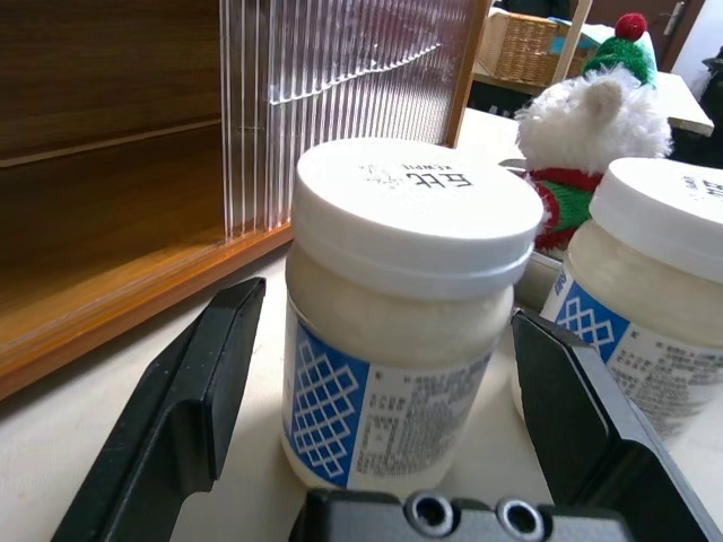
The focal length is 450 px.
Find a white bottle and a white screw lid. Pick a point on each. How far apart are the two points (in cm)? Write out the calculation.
White bottle: pixel (412, 245), depth ≈ 8.5 cm
White screw lid: pixel (408, 219), depth ≈ 8.7 cm
Offset in the image plane ≈ 0.5 cm
Depth offset = 8.7 − 8.5 = 0.2 cm
Distance = √(offset in the image plane² + depth offset²) = √(0.5² + 0.2²) = 0.5 cm
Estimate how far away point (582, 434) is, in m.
0.078
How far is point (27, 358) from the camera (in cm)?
15.3
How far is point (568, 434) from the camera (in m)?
0.083
